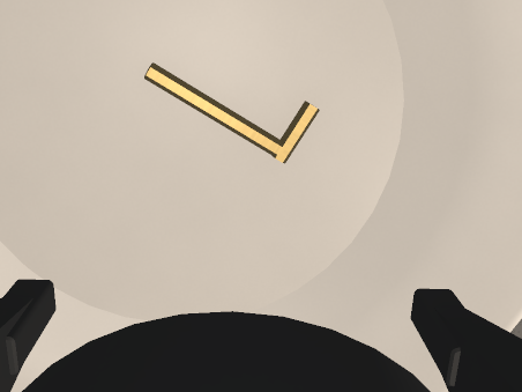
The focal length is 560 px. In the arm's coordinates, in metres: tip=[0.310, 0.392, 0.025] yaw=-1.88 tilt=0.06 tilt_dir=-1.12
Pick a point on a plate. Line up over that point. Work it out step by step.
Plate: at (172, 199)
Spot straight below the gripper: (226, 220)
Error right in the picture ≈ -0.017 m
Error up in the picture ≈ 0.007 m
Picture right, in the arm's axes = (cos(yaw), sin(yaw)) = (cos(-1.88), sin(-1.88)) = (-0.304, -0.953)
Picture up, in the arm's axes = (-sin(yaw), cos(yaw)) = (0.953, -0.304)
Move = error right * picture right + error up * picture up = -0.017 * (-0.304, -0.953) + 0.007 * (0.953, -0.304) = (0.012, 0.014) m
Target = tip + move = (0.310, 0.392) + (0.012, 0.014) = (0.322, 0.406) m
Distance to move = sqrt(0.012^2 + 0.014^2) = 0.018 m
Lined up already (within 0.02 m)? 0.018 < 0.02, so yes
